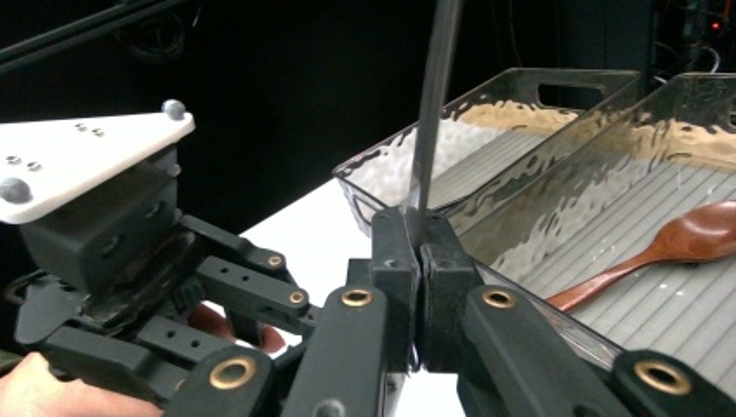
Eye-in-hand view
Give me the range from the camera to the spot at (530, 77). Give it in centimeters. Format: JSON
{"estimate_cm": 43.9}

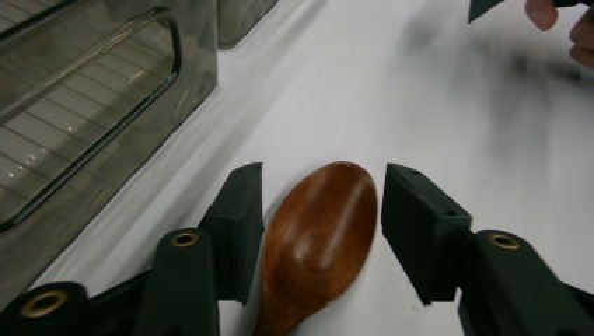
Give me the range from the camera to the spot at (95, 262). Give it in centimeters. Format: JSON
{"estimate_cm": 11.4}

